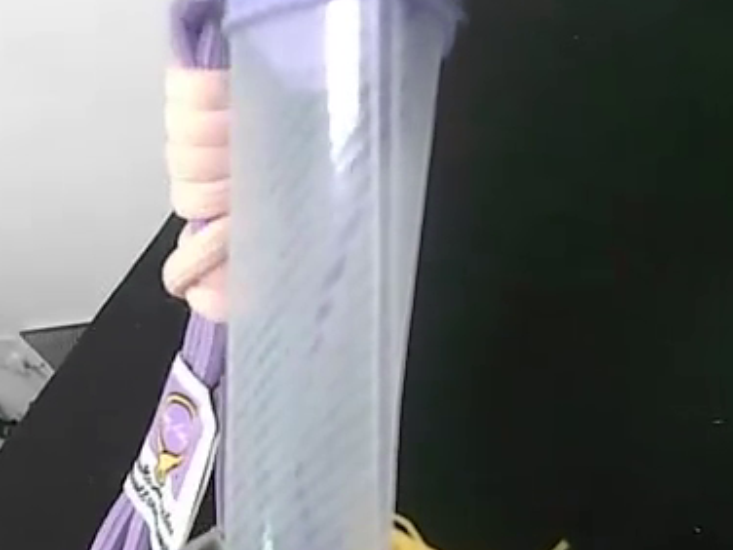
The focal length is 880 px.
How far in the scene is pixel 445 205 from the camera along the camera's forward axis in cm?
46.9

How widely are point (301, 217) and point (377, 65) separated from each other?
22 millimetres

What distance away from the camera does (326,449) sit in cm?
12.2

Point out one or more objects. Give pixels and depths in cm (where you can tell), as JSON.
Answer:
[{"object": "small card tag", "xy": [172, 461]}, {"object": "pouch", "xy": [316, 336], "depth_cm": 12.1}]

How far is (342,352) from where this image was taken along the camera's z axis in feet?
0.399

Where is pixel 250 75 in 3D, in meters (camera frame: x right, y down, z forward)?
(-0.017, -0.029, 0.128)

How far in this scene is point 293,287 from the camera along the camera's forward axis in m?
0.122

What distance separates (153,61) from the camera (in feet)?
3.715

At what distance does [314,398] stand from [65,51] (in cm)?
117.2

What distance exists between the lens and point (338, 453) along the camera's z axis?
122 mm

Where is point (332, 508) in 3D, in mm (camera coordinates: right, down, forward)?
(-5, 33, 123)

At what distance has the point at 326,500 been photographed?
0.123 meters

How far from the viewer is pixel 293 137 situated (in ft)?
0.400
